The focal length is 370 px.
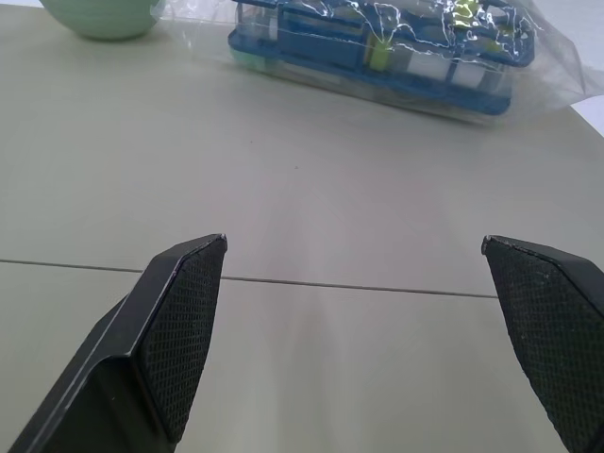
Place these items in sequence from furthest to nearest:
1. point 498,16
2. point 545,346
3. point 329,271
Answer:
1. point 498,16
2. point 329,271
3. point 545,346

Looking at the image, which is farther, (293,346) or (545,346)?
(293,346)

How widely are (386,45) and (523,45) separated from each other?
10.8 cm

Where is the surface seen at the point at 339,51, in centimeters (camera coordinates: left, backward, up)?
(-3.5, -31.4, 14.9)

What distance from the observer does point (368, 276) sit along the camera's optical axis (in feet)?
0.611

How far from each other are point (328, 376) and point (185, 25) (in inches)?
14.16

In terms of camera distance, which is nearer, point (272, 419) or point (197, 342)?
point (197, 342)

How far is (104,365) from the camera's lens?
54mm

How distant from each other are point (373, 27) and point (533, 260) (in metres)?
0.283

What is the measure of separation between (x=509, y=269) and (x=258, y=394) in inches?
3.77

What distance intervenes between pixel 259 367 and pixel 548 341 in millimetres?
102

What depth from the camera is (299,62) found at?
328 millimetres

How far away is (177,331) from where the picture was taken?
2.70 inches

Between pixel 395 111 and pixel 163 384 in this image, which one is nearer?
pixel 163 384

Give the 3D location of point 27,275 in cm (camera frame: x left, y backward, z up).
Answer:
(12.3, -16.8, -2.2)

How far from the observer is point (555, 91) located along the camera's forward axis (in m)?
0.295

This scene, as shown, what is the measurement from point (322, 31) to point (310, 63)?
27 millimetres

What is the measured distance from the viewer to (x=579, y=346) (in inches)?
2.55

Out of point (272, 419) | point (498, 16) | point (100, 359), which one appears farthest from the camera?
point (498, 16)

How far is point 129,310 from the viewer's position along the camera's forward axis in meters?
0.062

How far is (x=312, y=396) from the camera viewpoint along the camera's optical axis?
0.456 ft

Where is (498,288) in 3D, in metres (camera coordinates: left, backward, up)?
(-0.051, -0.094, -0.016)

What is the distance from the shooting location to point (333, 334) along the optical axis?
0.527 feet
